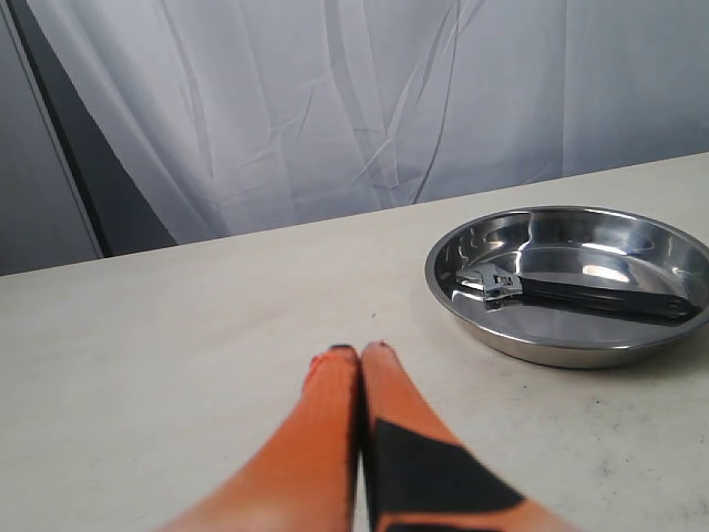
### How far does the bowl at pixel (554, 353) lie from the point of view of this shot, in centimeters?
39.5 centimeters

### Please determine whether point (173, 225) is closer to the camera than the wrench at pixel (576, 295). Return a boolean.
false

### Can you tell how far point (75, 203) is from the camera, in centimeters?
80.0 centimeters

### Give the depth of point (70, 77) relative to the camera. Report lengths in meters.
0.720 meters

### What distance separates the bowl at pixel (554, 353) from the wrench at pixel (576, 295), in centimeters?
11.3 centimeters

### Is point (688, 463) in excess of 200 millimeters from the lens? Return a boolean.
true

